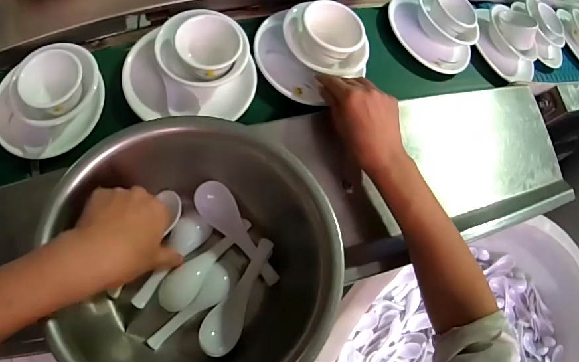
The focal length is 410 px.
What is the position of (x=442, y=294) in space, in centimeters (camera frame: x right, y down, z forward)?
(15.5, 10.3, 37.1)

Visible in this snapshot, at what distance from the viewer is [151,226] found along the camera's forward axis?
0.307 meters

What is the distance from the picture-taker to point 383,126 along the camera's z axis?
417 mm

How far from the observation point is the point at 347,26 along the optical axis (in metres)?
0.520

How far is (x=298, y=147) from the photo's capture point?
501 mm

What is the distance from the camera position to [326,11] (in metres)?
0.493

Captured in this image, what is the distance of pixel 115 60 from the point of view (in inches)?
19.69

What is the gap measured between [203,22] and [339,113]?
0.195m

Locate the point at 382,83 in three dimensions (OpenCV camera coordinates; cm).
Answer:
(14.3, -14.3, 58.8)

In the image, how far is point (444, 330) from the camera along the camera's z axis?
0.374m

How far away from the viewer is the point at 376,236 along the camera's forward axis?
0.511 meters

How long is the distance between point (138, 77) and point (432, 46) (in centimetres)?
44.0

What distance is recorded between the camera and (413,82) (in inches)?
23.49

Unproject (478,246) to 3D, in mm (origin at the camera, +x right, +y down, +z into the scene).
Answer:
(459, 137, 891)
